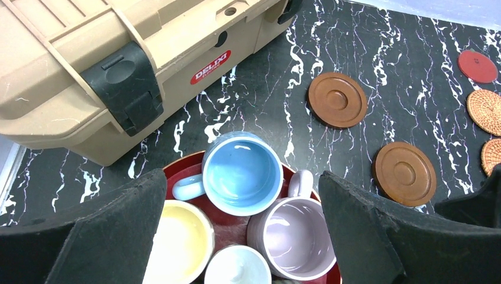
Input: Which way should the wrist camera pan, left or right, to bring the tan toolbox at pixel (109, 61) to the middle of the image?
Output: left
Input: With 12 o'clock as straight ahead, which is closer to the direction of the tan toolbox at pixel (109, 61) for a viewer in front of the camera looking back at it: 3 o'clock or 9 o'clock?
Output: 3 o'clock
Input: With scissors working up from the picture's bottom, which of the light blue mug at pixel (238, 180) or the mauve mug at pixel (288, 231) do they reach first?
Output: the mauve mug
